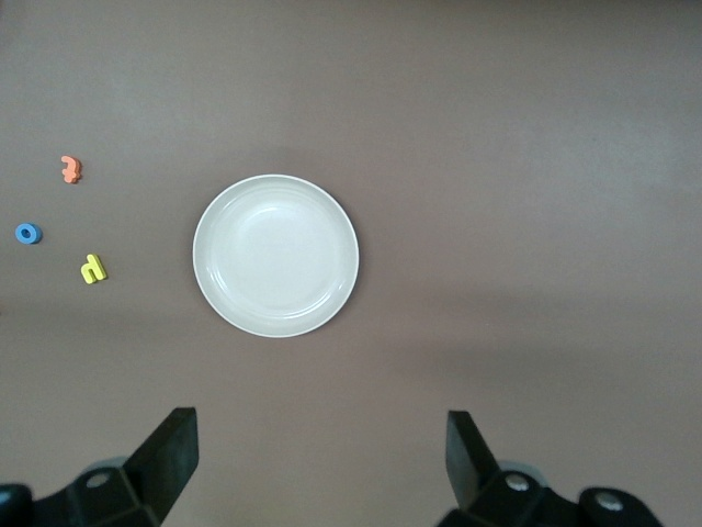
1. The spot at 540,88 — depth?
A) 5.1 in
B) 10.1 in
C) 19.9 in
C
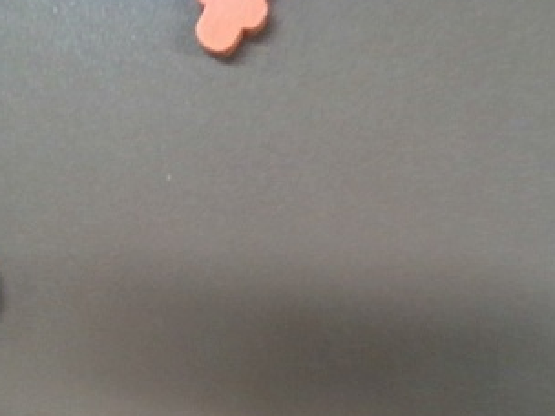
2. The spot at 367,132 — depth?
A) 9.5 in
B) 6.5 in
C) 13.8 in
B
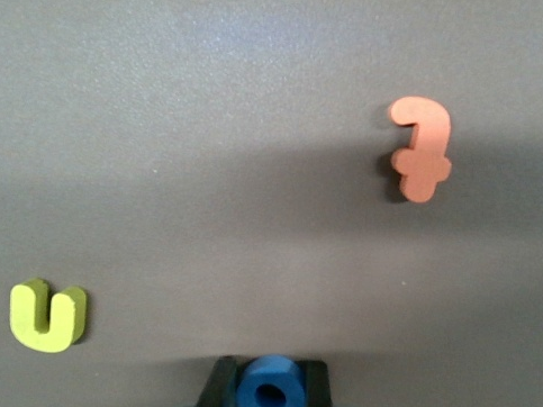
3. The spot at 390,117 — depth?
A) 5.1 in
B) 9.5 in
A
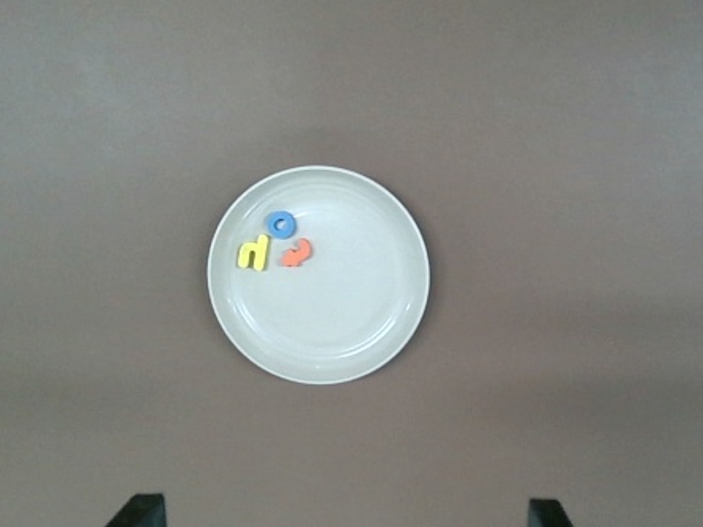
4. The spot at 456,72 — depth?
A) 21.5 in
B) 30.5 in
A
